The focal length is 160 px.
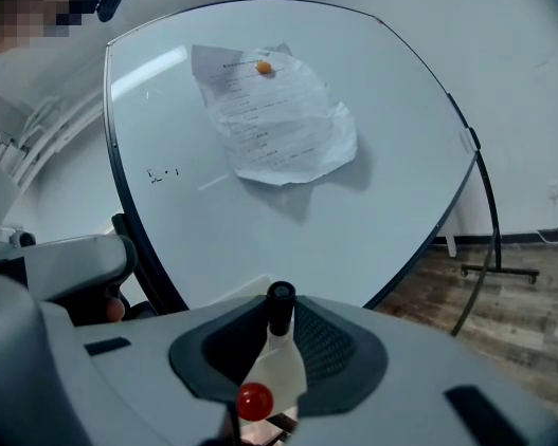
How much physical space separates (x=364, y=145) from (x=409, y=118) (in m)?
0.222

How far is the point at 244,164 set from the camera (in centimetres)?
20.9

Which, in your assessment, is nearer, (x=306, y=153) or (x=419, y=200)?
(x=306, y=153)

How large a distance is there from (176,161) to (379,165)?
337mm

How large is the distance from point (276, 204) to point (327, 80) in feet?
0.925

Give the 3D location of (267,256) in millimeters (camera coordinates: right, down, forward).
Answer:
(-15, 44, 209)

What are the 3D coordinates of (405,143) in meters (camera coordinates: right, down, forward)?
(0.284, -0.180, 0.283)

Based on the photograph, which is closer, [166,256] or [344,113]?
[166,256]

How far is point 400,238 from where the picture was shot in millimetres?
259

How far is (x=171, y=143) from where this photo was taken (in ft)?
0.629

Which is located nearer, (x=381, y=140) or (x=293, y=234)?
(x=293, y=234)

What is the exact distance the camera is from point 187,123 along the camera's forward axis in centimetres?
19.8

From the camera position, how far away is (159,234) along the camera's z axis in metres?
0.183

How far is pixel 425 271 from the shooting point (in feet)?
0.952

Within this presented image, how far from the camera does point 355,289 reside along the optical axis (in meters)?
0.232

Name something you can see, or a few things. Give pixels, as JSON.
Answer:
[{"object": "marker", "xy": [279, 360]}]

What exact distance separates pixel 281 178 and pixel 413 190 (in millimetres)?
289

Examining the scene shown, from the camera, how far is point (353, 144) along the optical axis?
0.225 meters
